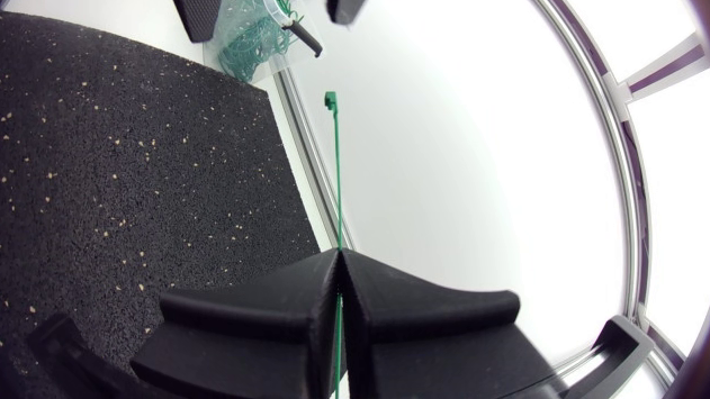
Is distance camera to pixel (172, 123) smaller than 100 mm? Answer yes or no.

no

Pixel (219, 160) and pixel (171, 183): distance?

98 mm

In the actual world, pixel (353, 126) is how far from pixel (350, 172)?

112 mm

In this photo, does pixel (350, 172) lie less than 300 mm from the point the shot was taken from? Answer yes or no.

no

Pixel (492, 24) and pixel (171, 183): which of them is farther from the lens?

pixel (492, 24)

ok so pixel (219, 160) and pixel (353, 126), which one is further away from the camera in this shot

pixel (353, 126)

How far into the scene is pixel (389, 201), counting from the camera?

586 mm

